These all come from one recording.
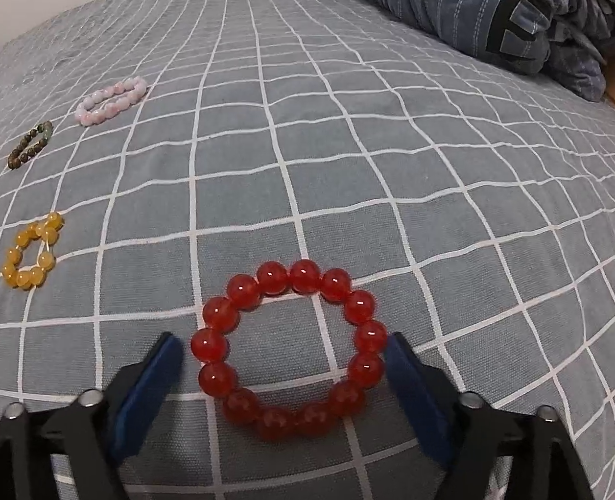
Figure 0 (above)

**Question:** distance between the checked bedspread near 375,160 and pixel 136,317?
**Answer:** About 0.146 m

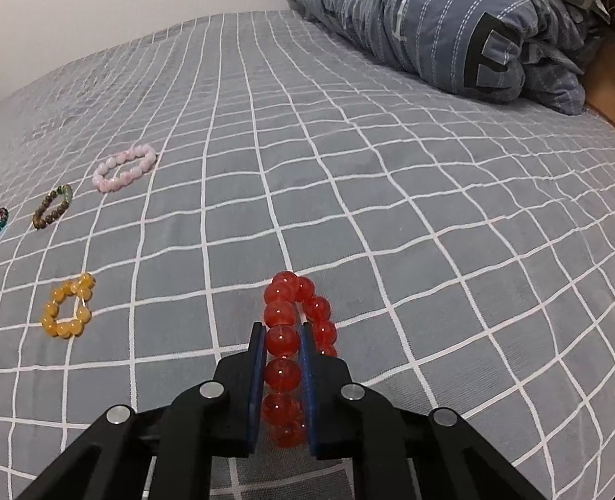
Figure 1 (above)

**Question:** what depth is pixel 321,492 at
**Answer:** About 0.096 m

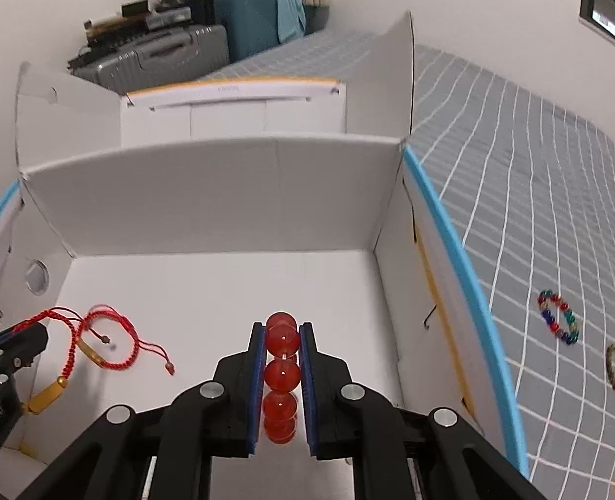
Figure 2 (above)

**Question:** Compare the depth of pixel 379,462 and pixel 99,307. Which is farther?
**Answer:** Pixel 99,307

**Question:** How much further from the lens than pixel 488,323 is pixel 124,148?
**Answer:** About 0.070 m

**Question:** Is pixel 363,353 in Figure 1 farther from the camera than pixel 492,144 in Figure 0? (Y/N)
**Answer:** N

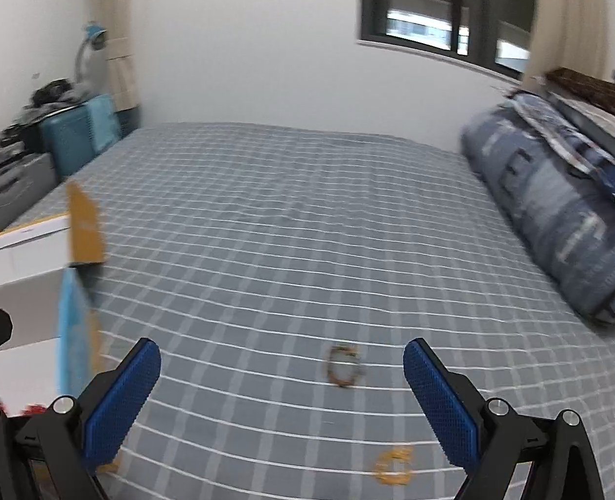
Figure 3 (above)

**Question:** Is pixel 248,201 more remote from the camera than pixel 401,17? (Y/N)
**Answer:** N

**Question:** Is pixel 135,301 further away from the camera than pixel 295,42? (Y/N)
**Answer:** N

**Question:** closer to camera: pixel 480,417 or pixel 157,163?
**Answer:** Pixel 480,417

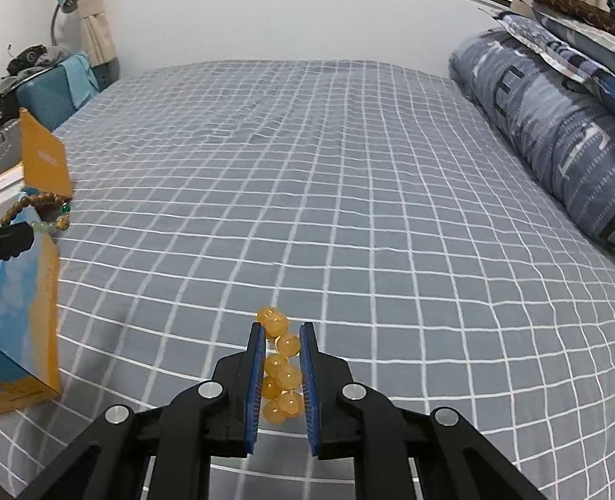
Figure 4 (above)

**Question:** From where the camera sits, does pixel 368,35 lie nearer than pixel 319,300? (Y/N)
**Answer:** N

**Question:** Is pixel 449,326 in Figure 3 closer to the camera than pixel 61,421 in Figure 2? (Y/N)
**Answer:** N

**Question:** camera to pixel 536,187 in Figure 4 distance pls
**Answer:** About 0.536 m

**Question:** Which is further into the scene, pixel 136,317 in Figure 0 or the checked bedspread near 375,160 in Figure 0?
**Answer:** The checked bedspread near 375,160 in Figure 0

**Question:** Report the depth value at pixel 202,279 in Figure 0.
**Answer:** About 0.122 m

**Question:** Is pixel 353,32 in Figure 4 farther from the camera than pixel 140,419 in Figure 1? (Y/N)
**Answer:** Y

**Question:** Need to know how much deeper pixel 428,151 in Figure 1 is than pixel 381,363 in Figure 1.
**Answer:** About 0.113 m

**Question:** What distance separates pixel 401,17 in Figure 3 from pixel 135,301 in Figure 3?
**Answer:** About 1.310 m

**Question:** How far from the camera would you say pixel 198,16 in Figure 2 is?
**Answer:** About 0.700 m

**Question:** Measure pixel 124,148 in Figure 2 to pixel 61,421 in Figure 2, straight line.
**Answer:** About 0.230 m

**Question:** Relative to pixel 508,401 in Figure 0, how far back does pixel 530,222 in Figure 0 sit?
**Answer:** About 0.051 m

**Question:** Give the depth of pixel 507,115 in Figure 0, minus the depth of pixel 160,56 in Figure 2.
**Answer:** -0.392 m

